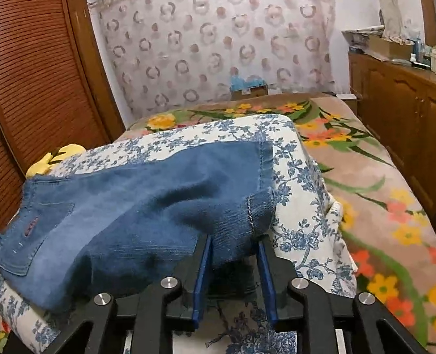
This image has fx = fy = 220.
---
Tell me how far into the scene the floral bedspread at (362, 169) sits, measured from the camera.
roughly 589 millimetres
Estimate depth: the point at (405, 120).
roughly 986 millimetres
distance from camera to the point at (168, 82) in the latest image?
roughly 2012 millimetres
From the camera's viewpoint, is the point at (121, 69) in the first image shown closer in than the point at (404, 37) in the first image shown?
no
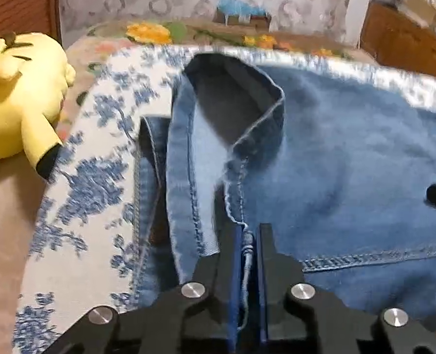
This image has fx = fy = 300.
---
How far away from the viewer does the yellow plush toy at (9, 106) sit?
roughly 409 millimetres
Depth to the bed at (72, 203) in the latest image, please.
roughly 197 millimetres
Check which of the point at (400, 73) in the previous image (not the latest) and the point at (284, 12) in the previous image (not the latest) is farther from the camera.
the point at (284, 12) in the previous image (not the latest)
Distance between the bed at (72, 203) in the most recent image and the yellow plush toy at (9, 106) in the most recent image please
roughly 355 millimetres
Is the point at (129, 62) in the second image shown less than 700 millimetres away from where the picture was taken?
yes
